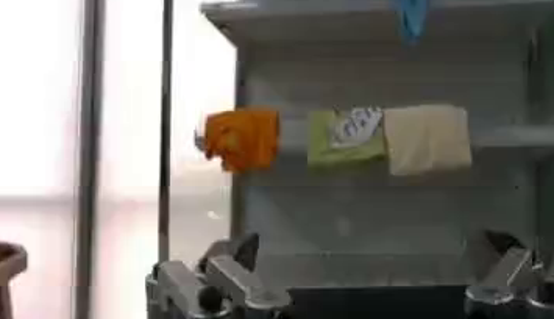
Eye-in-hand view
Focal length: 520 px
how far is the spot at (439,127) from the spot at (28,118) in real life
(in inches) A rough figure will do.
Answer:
around 68 inches
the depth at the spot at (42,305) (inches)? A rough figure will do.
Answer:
around 85 inches
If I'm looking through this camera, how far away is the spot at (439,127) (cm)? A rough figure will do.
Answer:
around 115 centimeters
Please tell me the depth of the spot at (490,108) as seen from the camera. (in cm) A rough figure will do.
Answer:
around 149 centimeters
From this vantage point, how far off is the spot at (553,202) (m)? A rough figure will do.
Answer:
around 1.28 meters
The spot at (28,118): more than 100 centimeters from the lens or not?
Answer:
yep
